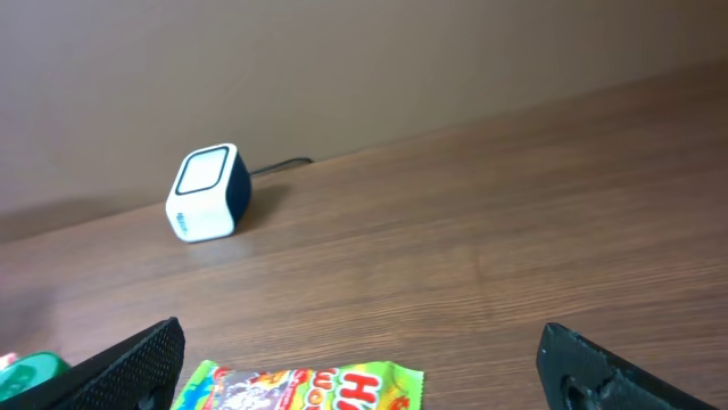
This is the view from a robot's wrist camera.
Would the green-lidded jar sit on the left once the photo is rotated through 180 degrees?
no
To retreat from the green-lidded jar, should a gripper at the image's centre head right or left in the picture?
right
